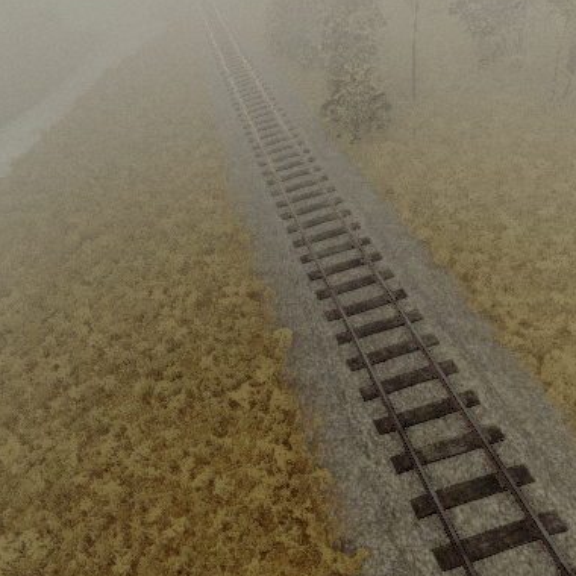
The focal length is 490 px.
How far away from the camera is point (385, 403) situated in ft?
39.6

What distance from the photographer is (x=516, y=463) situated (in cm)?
1059

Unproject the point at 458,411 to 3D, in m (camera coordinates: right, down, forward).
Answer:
(3.97, 2.88, 11.69)

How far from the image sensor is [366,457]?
11.4 m

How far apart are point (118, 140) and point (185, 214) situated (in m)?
11.7

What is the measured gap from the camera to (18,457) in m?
13.5

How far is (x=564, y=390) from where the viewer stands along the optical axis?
1195cm

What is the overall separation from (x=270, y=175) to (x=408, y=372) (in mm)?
12460

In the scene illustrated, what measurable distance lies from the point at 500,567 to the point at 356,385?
15.8 ft

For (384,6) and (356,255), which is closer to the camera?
(356,255)

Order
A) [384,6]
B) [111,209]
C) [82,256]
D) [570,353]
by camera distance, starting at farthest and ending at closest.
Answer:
[384,6] > [111,209] > [82,256] > [570,353]

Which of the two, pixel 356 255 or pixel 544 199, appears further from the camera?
pixel 544 199

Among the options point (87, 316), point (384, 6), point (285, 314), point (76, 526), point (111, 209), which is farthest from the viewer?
point (384, 6)

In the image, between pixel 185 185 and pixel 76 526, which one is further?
pixel 185 185

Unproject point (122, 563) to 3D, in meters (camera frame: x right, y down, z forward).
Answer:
(-3.71, 6.10, 10.79)

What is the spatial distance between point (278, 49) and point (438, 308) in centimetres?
2742

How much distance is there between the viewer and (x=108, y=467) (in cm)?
1296

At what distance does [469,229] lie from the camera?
17.2 metres

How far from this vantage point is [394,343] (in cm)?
1352
